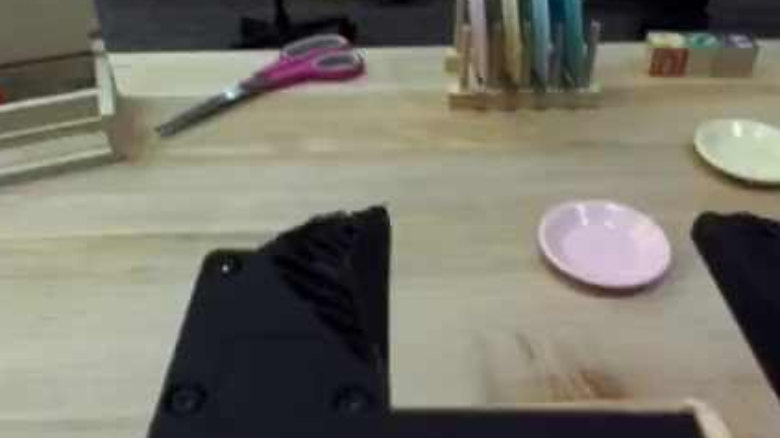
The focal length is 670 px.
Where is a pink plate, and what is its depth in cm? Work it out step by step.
Location: (605, 244)
Edge pixels: (538, 227), (669, 260)
Size in pixels = sqrt((669 - 538)^2 + (260 - 227)^2) = 135 px
Physical size ≈ 7.9 cm
Depth = focal length * physical size / size in pixels = 670 * 7.9 / 135 = 39.2 cm
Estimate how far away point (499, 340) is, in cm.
37.1
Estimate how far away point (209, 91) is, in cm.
59.4
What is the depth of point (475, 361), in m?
0.361
